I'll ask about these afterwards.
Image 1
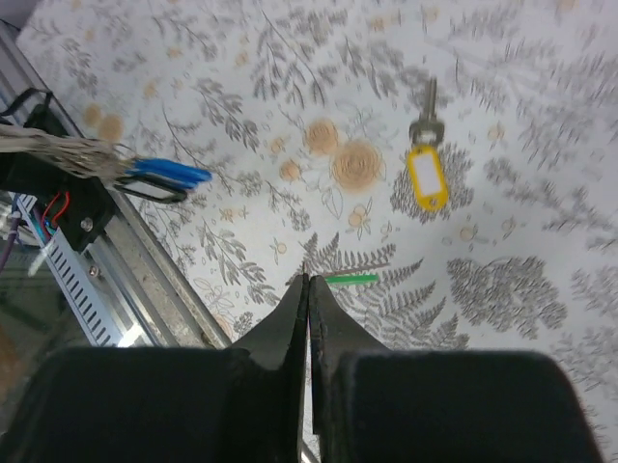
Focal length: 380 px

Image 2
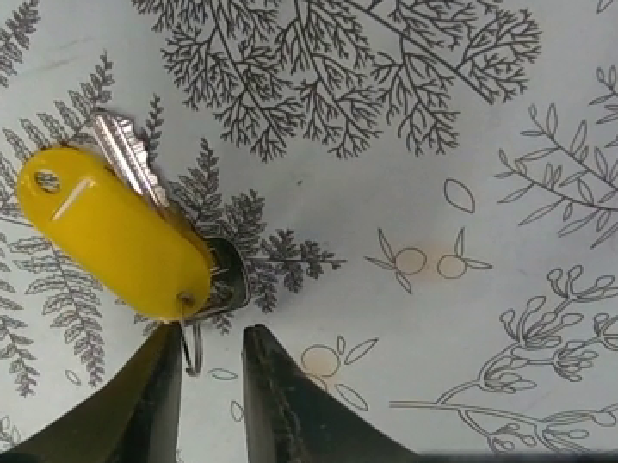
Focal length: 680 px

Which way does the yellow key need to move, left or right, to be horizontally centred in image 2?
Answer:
right
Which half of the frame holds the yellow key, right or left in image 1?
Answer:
right
